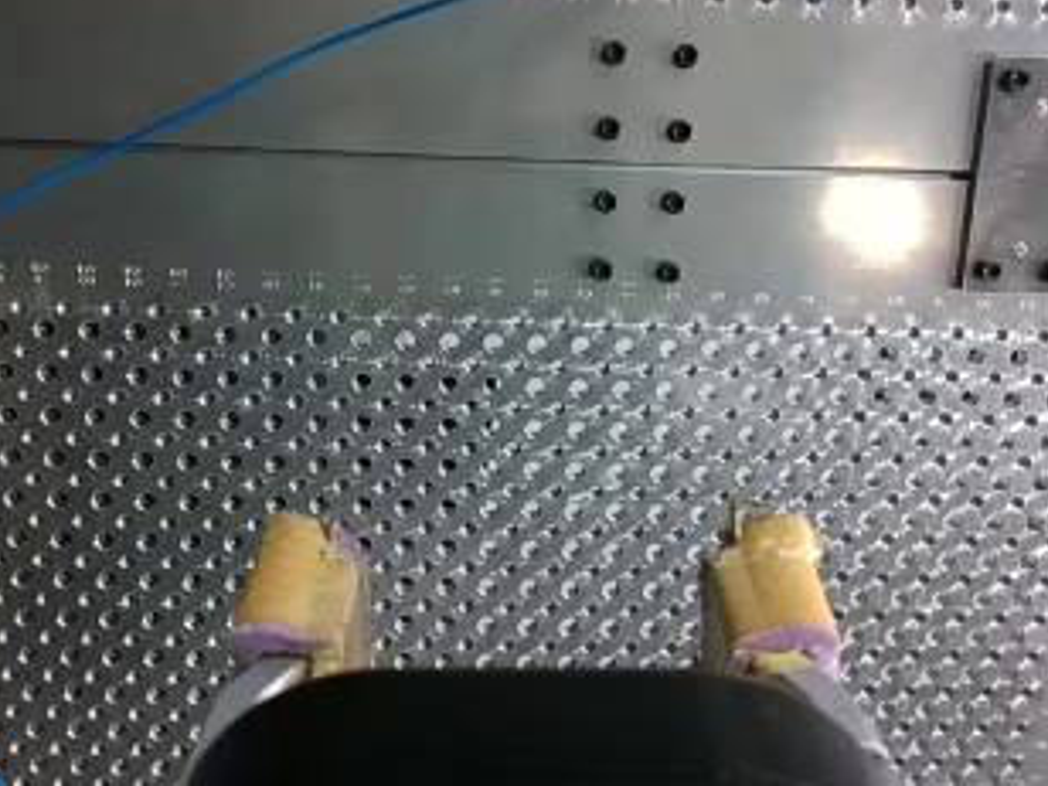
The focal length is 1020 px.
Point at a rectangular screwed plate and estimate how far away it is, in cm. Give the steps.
Position in the image: (1032, 175)
Endpoints: (1015, 289), (1045, 59)
Apparent size = sqrt((1045 - 1015)**2 + (289 - 59)**2) = 232 px
True size ~ 9.6 cm
Depth = focal length * true size / apparent size = 1020 * 9.6 / 232 = 42.2 cm
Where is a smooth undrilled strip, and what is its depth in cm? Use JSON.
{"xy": [311, 209], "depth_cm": 43.6}
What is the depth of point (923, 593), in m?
0.49
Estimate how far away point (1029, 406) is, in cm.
47.1
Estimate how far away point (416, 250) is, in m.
0.44
